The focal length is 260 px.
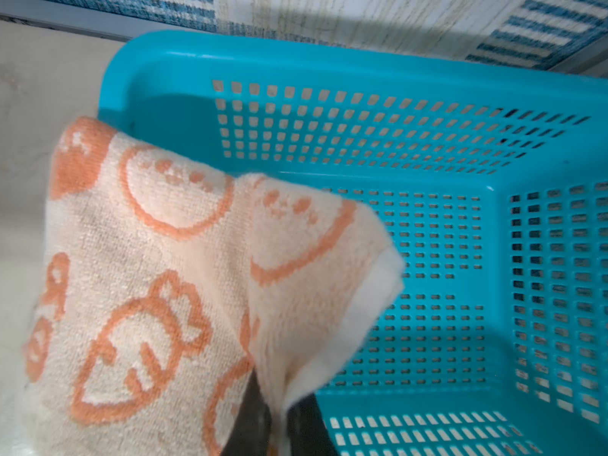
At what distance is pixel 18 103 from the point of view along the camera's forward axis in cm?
19.5

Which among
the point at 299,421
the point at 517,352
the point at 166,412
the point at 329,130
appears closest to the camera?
the point at 299,421

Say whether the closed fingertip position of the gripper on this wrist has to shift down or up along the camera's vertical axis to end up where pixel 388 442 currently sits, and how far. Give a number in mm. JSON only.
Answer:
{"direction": "down", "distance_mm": 105}

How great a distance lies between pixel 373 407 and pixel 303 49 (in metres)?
0.262

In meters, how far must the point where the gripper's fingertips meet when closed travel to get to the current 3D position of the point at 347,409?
0.170

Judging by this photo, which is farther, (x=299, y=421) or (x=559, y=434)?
(x=559, y=434)

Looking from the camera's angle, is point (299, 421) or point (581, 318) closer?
point (299, 421)

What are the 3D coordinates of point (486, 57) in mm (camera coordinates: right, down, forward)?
(183, -162, 279)

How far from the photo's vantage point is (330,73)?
14.4 cm

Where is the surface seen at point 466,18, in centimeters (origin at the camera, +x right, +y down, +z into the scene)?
(14.1, -17.3, 24.0)

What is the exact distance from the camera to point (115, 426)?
0.278ft

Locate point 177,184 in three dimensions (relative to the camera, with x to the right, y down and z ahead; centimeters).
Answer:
(-5.2, -1.6, 9.9)

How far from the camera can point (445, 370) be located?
258 mm

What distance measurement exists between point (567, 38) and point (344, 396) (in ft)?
1.185

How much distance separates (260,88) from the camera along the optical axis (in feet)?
0.487

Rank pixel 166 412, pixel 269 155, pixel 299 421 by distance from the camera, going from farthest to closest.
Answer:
pixel 269 155
pixel 166 412
pixel 299 421

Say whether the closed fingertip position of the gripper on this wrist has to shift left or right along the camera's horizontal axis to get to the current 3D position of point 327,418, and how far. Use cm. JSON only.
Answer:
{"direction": "right", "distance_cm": 2.9}

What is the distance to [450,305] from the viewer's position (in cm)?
26.7

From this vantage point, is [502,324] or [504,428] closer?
[504,428]

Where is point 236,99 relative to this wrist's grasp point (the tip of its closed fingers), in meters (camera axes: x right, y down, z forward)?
(-0.032, -0.125, 0.062)

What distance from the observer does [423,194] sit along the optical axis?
0.875ft

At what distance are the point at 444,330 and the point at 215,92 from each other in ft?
0.895

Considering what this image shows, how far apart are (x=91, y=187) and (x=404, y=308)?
0.842 feet

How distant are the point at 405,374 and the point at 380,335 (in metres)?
0.041

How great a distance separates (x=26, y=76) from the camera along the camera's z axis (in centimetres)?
19.8

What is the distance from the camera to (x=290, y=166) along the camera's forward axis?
232 mm

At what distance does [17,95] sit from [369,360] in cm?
38.1
